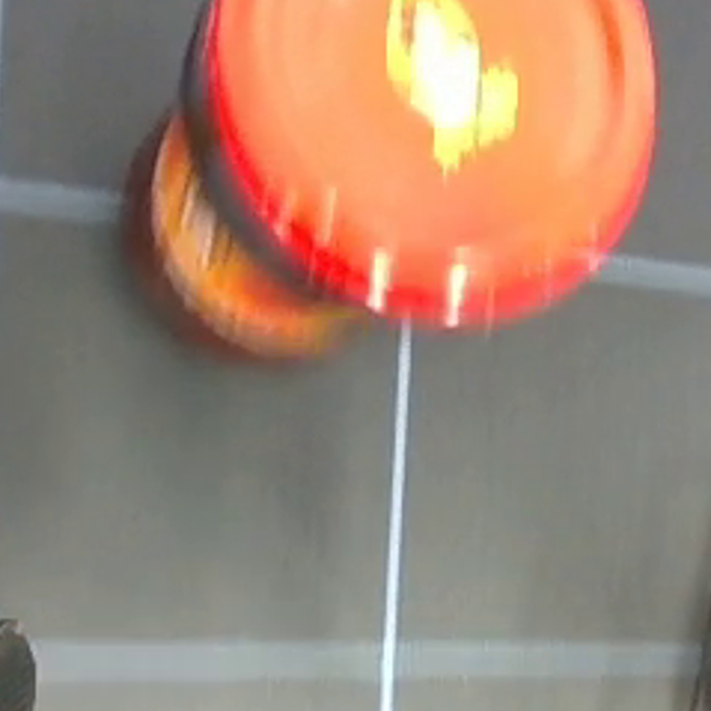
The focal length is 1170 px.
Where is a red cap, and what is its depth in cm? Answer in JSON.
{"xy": [426, 49], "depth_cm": 15.9}
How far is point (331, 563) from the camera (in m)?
0.297
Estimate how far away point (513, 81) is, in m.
0.163
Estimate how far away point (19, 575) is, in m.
0.272
